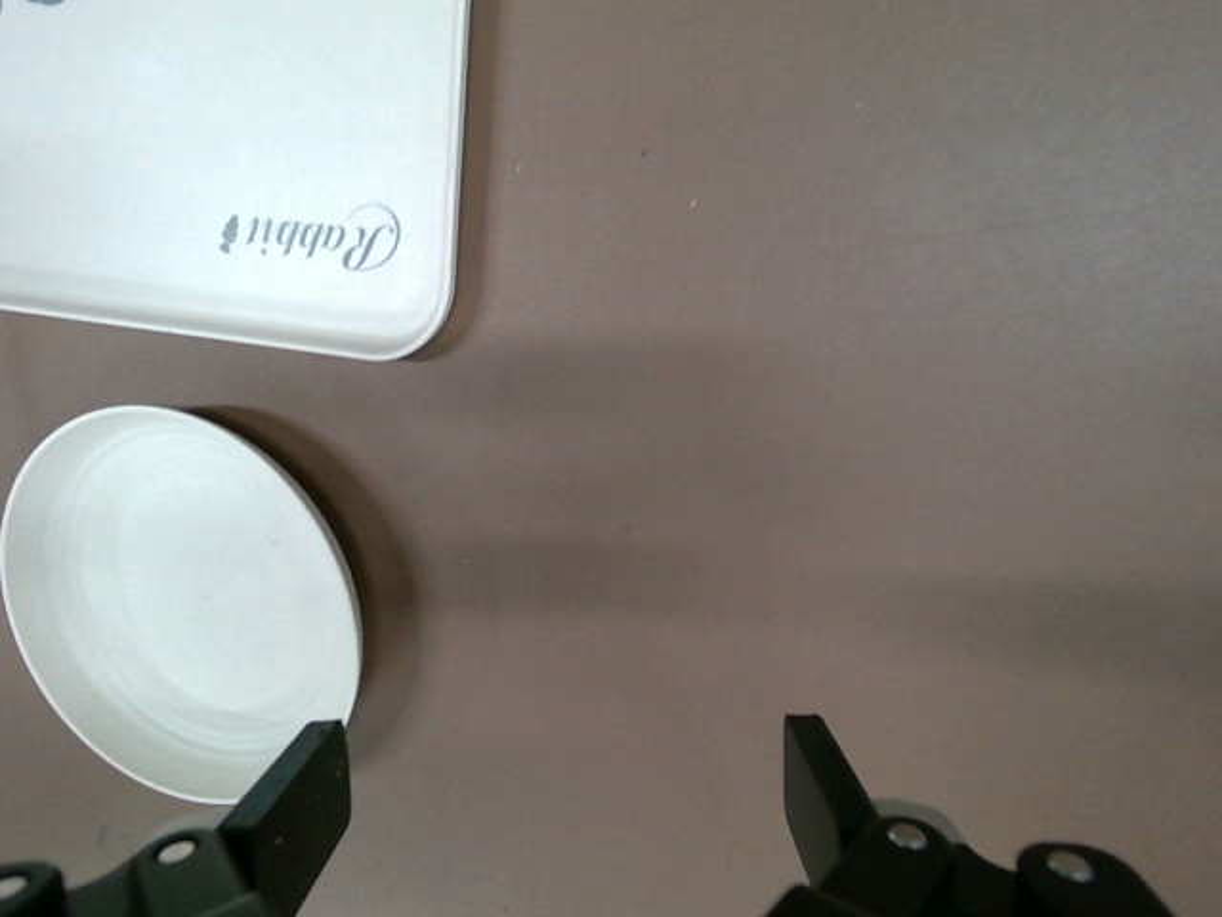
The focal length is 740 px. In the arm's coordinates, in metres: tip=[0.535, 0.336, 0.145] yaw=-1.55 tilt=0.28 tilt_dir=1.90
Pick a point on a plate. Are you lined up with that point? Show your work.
Plate: pixel (180, 597)
Where the gripper would land: (678, 540)
Gap right in the picture: about -0.249 m
Gap up in the picture: about -0.046 m
Picture right, in the arm's axes = (cos(yaw), sin(yaw)) = (cos(-1.55), sin(-1.55)) = (0.021, -1.000)
Picture up, in the arm's axes = (-sin(yaw), cos(yaw)) = (1.000, 0.021)
Move = gap right * picture right + gap up * picture up = -0.249 * (0.021, -1.000) + (-0.046) * (1.000, 0.021) = (-0.051, 0.248) m
Goal = tip + move = (0.535, 0.336) + (-0.051, 0.248) = (0.484, 0.584) m
Distance to move = sqrt((-0.051)^2 + 0.248^2) = 0.253 m
Lined up (within 0.02 m)? 0.253 >= 0.02, so no
